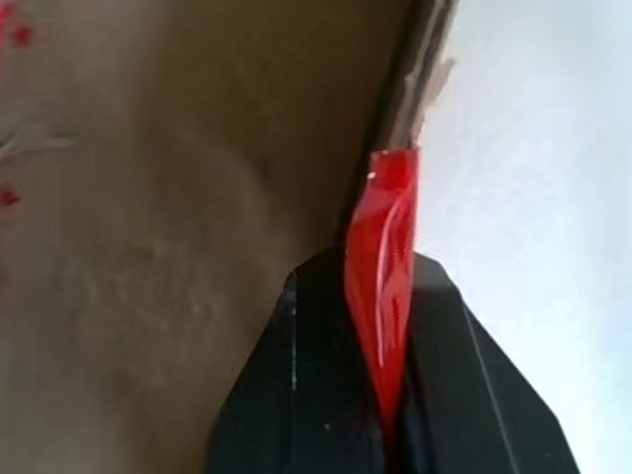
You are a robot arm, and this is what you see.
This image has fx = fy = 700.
Pixel (174, 76) is how far from the camera?
~11.2 cm

farther from camera: pixel (586, 317) or pixel (186, 154)?
pixel (586, 317)

Need depth of pixel (225, 303) from the camera.
~11.1 cm

Which of pixel (583, 165) and pixel (269, 202) is at the greater distance from the camera?
pixel (583, 165)

how about pixel (609, 317), is it farther than 40 cm from the camera
no

